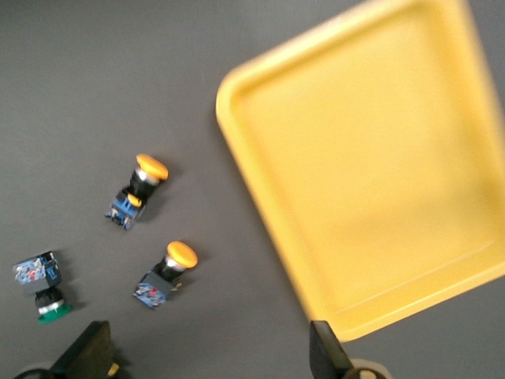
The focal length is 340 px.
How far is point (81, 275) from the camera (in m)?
0.421
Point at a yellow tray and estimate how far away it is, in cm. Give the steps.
Location: (381, 168)
Endpoints: (325, 22), (444, 299)
Span in the image = √((444 - 325)² + (299 - 22)²) = 301 px
Actual span ≈ 33.9 cm
Distance from the camera = focal length × actual span / span in the image = 340 × 33.9 / 301 = 38.3 cm
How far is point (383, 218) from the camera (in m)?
0.407
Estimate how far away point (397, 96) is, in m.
0.379
